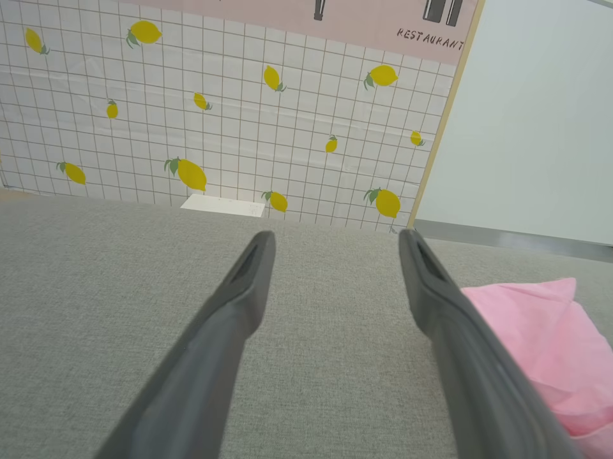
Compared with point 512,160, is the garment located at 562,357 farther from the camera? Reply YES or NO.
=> NO
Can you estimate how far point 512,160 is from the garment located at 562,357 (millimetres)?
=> 1014 millimeters
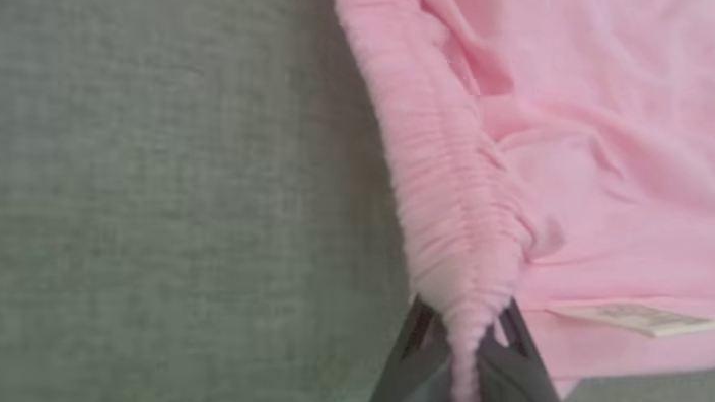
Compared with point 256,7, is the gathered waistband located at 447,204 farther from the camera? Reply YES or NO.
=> NO
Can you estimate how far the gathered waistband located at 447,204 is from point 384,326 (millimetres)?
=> 44 millimeters
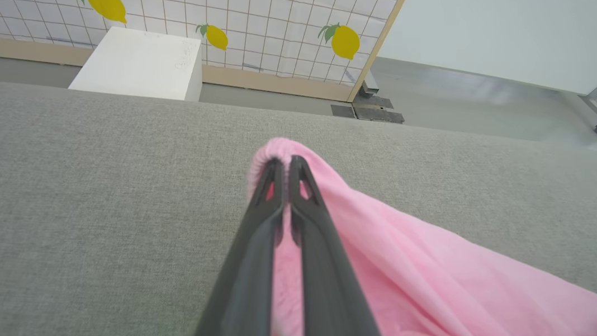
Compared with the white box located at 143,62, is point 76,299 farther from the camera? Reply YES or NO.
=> NO
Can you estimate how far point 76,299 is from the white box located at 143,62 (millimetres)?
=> 582 millimeters
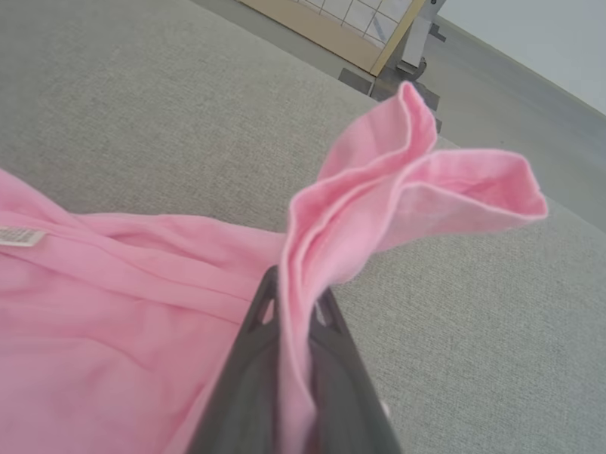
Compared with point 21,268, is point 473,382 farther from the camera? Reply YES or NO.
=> YES
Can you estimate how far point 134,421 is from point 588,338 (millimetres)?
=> 331 millimeters
